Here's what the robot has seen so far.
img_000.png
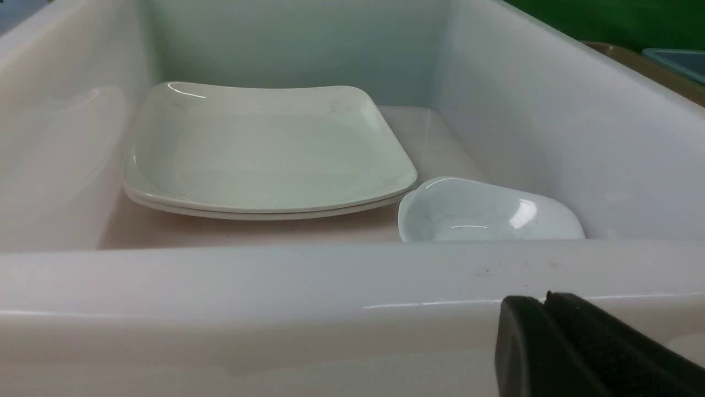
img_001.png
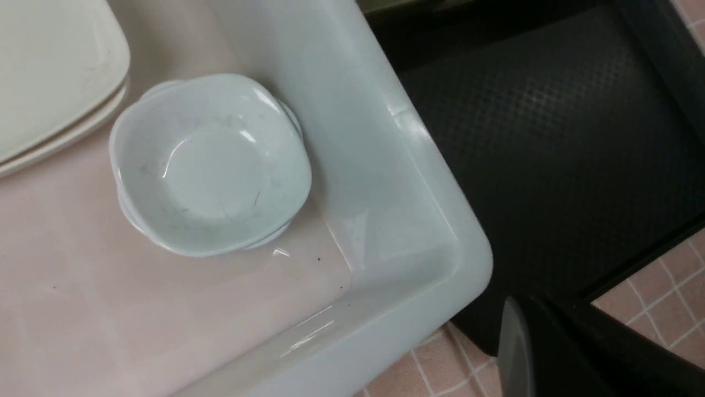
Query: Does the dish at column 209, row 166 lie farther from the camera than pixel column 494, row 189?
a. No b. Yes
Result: a. No
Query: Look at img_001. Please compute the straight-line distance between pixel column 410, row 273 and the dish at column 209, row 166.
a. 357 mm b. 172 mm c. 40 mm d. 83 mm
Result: b. 172 mm
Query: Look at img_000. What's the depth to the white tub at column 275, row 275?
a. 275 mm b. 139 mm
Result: b. 139 mm
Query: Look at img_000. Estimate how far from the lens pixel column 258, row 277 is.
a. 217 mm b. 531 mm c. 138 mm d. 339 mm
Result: c. 138 mm
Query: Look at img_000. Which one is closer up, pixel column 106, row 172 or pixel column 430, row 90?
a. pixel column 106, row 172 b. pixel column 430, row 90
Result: a. pixel column 106, row 172
